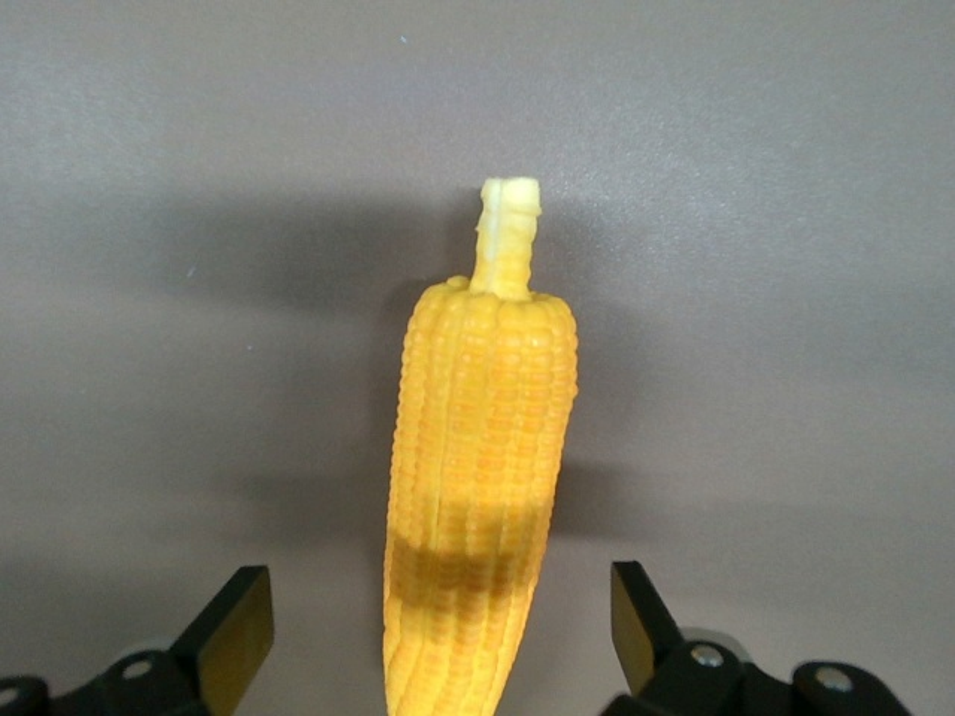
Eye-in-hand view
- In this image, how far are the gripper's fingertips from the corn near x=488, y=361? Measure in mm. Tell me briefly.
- The corn near x=488, y=361 lies roughly 64 millimeters from the fingertips.
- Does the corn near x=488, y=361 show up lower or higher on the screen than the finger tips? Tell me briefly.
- In the image, the corn near x=488, y=361 appears higher than the finger tips.
